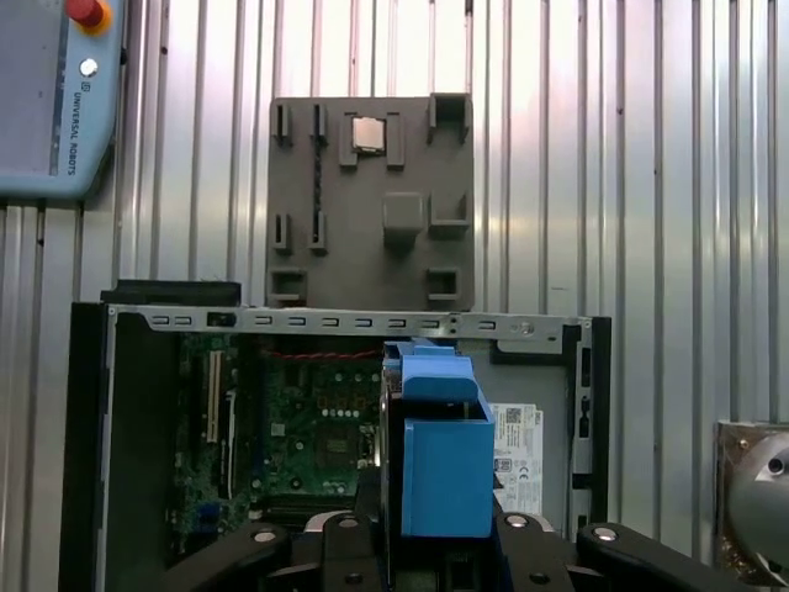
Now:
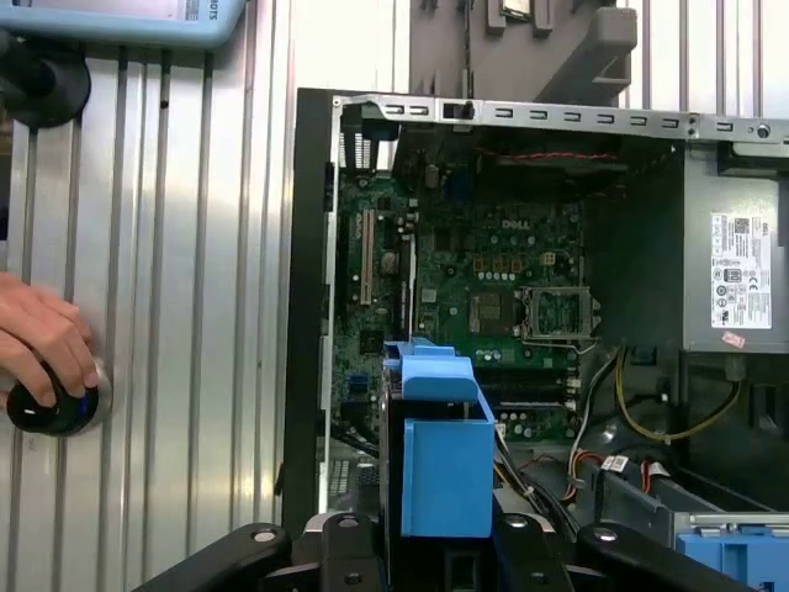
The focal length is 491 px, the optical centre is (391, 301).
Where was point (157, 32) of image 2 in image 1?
[21, 187]
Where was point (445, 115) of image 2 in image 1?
[208, 323]
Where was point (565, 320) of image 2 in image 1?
hidden
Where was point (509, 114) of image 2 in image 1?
[268, 321]
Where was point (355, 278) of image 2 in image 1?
[204, 416]
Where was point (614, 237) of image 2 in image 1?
hidden
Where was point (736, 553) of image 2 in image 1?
out of view
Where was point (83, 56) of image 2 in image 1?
out of view
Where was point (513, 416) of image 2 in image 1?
hidden
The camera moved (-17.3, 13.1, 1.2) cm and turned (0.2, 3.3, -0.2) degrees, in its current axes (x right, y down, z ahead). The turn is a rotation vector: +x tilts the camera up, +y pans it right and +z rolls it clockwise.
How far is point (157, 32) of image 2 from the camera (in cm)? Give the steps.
In image 1: (21, 187)
Lens distortion: small
With the camera's turn undone = (21, 187) rotated by (-0.2, -3.3, 0.2) degrees = (-25, 182)
Disparity in x = -25 - 157 = -182 px
Pixels from centre = -25 - 391 = -416 px
Depth = (focal length × move right - pixels from centre × move ahead) / disparity = (491 × (-17.3) - (-416) × 1.2) / (-182) = (-8494.3 - (-499.2)) / (-182) = -7995.1 / (-182) = 43.9 cm
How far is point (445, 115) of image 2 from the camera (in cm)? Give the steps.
In image 1: (208, 323)
Lens distortion: small
With the camera's turn undone = (208, 323) rotated by (-0.2, -3.3, 0.2) degrees = (175, 325)
Disparity in x = 175 - 445 = -270 px
Pixels from centre = 175 - 391 = -216 px
Depth = (focal length × move right - pixels from centre × move ahead) / disparity = (491 × (-17.3) - (-216) × 1.2) / (-270) = (-8494.3 - (-259.2)) / (-270) = -8235.1 / (-270) = 30.5 cm
